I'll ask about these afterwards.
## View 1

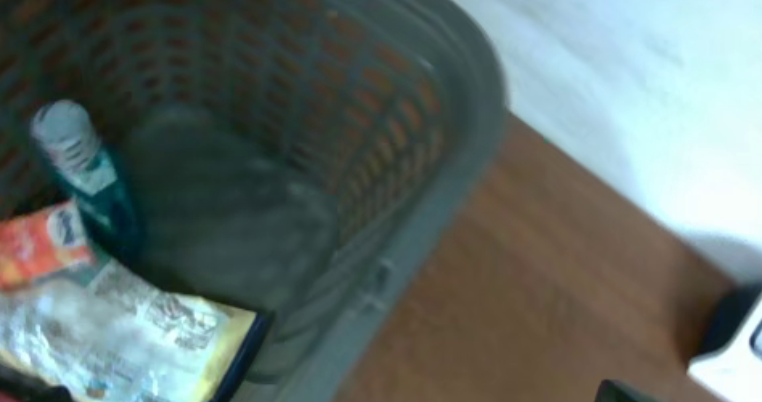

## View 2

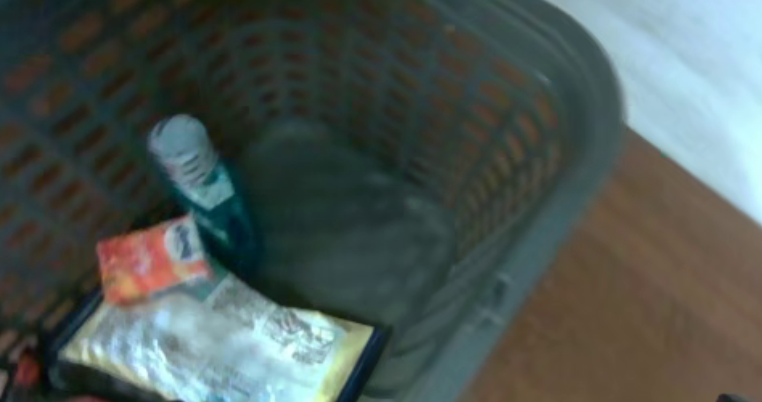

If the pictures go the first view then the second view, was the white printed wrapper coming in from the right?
No.
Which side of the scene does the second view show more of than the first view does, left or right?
Left.
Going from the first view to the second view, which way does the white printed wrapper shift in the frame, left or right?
Right.
